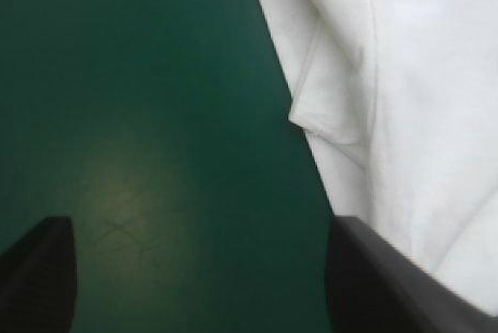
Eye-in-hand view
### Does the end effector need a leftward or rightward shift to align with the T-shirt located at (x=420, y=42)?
right

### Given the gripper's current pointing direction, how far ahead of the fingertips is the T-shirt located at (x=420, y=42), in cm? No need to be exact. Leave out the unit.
14

